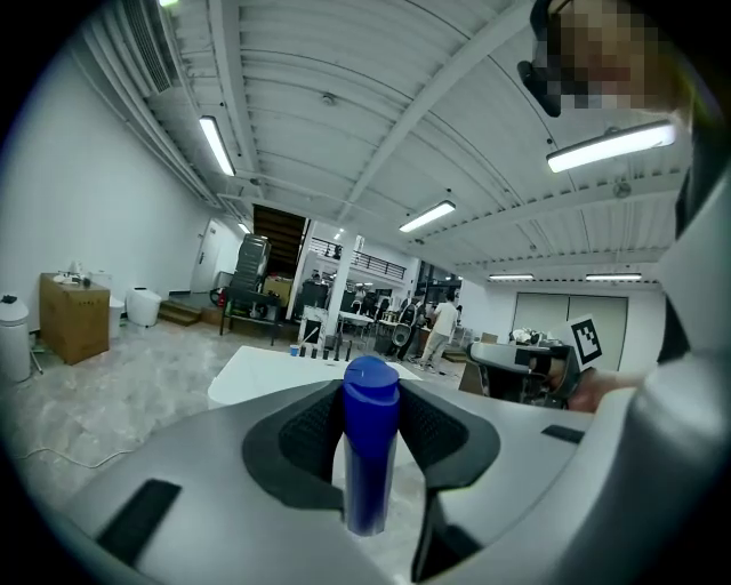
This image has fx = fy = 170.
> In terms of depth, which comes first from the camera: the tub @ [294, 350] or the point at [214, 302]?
The tub @ [294, 350]
